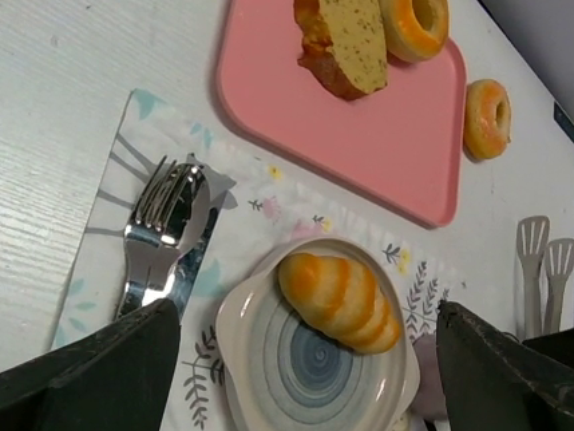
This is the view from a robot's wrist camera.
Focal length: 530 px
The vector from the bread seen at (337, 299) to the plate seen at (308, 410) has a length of 0.092m.
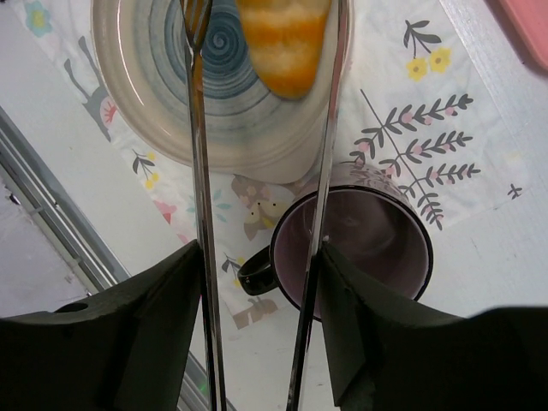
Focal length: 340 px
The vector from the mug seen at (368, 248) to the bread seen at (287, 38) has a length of 0.152m.
